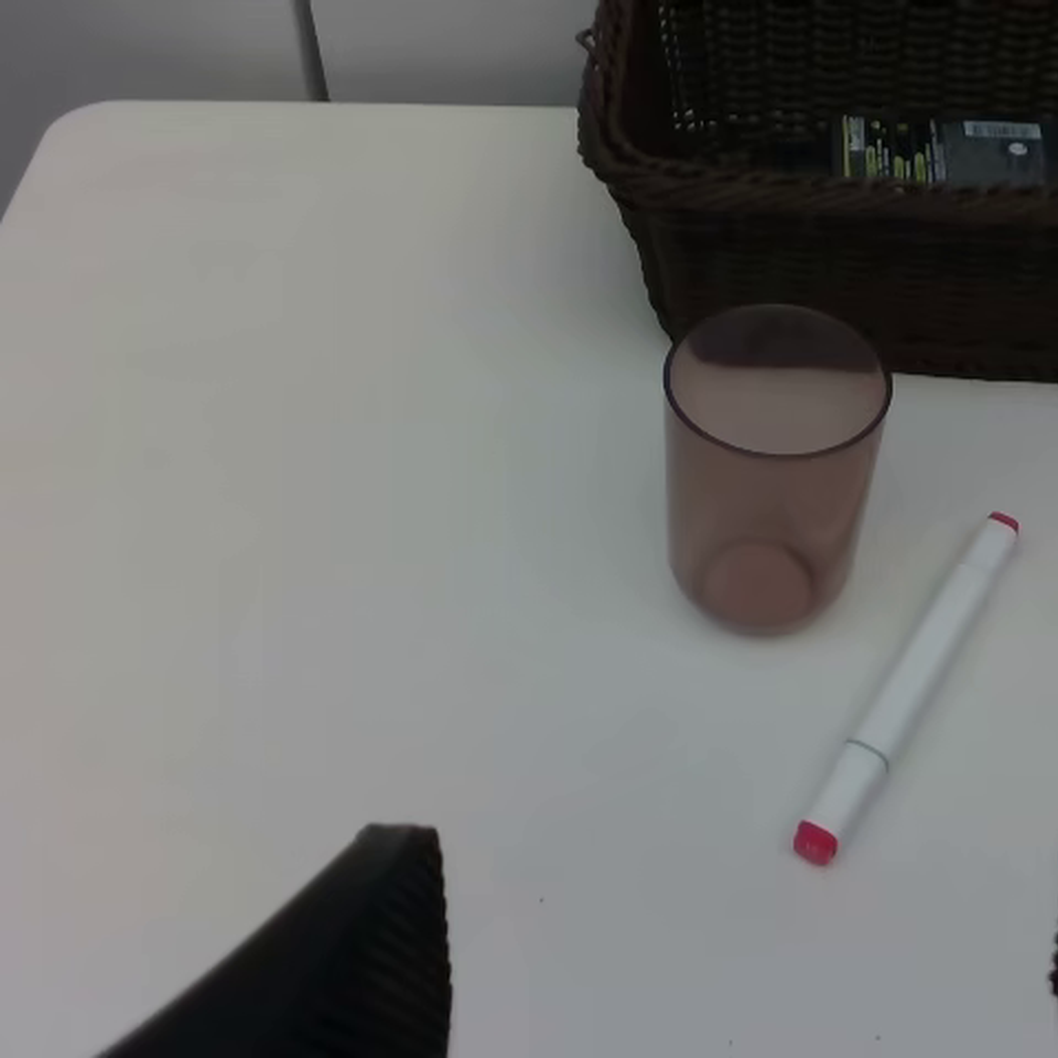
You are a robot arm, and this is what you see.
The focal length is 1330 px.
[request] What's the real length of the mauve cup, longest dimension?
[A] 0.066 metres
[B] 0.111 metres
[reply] B
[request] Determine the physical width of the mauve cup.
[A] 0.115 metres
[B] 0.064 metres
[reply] B
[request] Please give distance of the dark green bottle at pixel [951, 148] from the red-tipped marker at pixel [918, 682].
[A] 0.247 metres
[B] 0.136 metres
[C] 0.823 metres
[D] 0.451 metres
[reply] A
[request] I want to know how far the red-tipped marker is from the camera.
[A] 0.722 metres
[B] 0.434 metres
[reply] B
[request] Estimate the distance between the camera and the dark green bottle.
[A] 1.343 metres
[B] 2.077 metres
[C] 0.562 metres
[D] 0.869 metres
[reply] C
